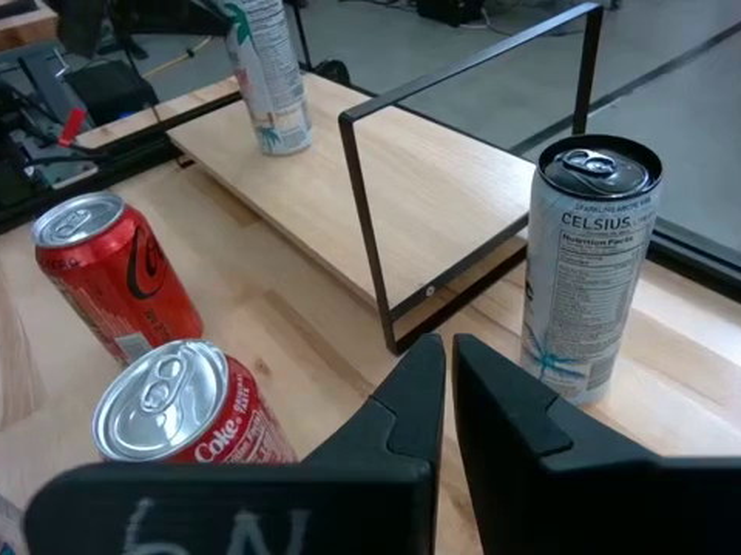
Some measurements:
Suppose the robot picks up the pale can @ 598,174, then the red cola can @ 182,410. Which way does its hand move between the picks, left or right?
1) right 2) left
2
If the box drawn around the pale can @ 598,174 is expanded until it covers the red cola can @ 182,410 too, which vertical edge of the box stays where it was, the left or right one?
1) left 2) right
2
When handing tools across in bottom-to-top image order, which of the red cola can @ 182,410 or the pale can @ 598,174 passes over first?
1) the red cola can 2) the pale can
1
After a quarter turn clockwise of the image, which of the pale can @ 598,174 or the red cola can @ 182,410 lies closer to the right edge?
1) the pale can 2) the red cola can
1
